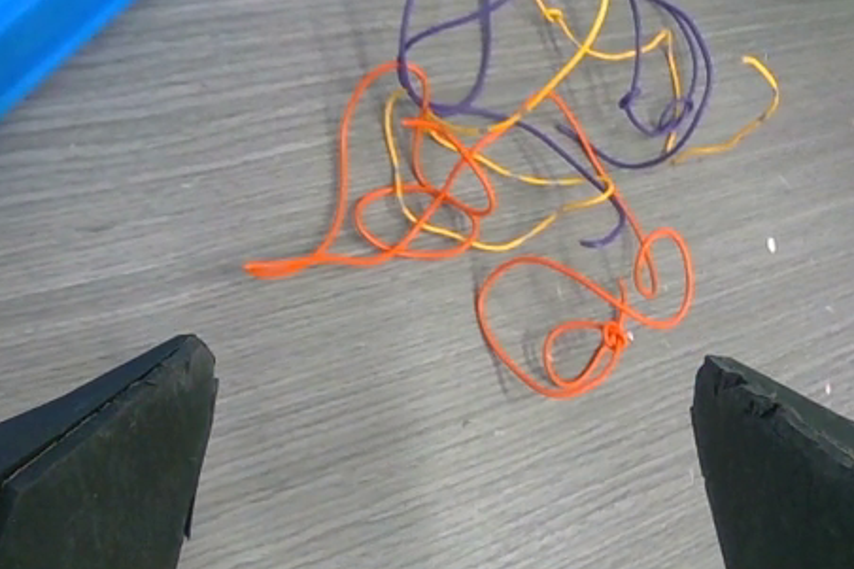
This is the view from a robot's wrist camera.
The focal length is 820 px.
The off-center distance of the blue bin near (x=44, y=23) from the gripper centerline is 0.100 meters left.
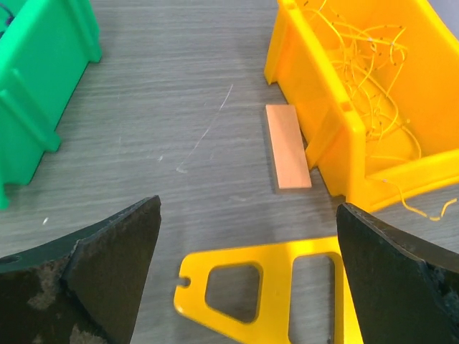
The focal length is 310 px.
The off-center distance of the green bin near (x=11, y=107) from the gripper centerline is 0.131 meters left.
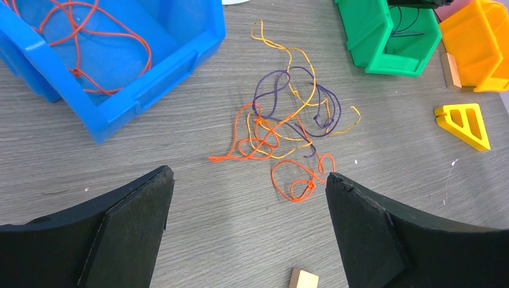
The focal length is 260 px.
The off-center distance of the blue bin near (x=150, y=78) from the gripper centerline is 0.082 meters left.
